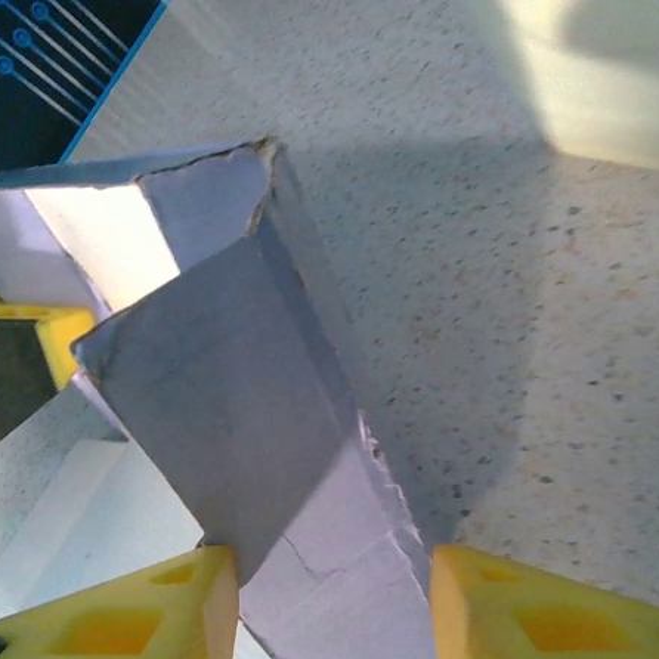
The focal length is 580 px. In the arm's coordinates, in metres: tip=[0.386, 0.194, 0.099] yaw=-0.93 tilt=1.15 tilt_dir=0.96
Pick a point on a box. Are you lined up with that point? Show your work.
Box: at (280, 445)
Where the gripper would land, going straight down: (389, 594)
Offset right in the picture ≈ 0.001 m
Offset up in the picture ≈ 0.017 m
Picture right, in the arm's axes = (cos(yaw), sin(yaw)) = (cos(-0.93), sin(-0.93)) = (0.598, -0.802)
Picture up, in the arm's axes = (-sin(yaw), cos(yaw)) = (0.802, 0.598)
Move = offset right * picture right + offset up * picture up = 0.001 * (0.598, -0.802) + 0.017 * (0.802, 0.598) = (0.014, 0.009) m
Target = tip + move = (0.386, 0.194) + (0.014, 0.009) = (0.400, 0.203) m
Length of the move = sqrt(0.014^2 + 0.009^2) = 0.017 m
Lined up (within 0.02 m)? 0.017 < 0.02, so yes
